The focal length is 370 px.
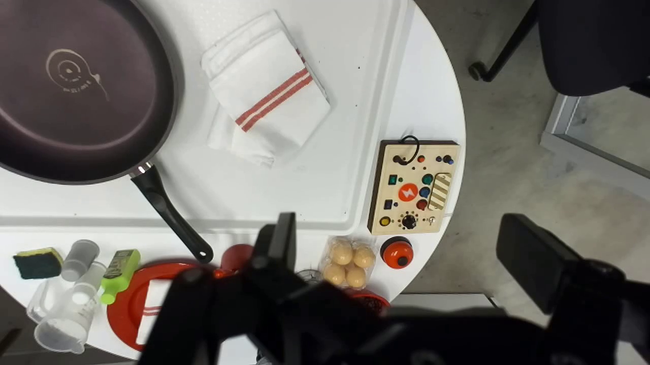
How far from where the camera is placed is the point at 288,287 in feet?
0.337

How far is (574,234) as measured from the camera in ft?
6.575

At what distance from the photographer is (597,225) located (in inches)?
78.82

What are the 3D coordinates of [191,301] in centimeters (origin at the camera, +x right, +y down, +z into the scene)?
(-3.5, 3.1, 9.7)

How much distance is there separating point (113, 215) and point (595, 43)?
1.164 meters

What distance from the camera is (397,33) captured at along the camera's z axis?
0.592 meters

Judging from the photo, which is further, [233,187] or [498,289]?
[498,289]

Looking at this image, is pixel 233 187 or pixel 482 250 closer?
pixel 233 187

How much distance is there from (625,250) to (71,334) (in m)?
2.621

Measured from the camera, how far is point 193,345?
83mm

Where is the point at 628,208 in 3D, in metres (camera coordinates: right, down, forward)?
(1.620, 0.135, 1.987)

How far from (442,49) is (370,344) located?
63.9cm

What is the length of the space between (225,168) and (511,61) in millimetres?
1332

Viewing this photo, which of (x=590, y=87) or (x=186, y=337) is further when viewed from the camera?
(x=590, y=87)

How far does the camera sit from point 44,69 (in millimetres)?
528

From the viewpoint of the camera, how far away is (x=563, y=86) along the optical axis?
3.317 ft

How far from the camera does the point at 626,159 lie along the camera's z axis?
1.736 m

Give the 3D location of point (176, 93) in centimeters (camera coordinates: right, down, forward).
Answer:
(-21.2, -12.9, 53.4)

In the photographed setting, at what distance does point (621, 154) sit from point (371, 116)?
167.3 centimetres

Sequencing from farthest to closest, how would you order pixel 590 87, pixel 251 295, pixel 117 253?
1. pixel 590 87
2. pixel 117 253
3. pixel 251 295

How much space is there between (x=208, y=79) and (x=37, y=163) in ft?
0.924

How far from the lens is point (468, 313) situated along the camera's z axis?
9.9cm

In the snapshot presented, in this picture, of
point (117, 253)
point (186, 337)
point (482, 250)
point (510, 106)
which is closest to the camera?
point (186, 337)
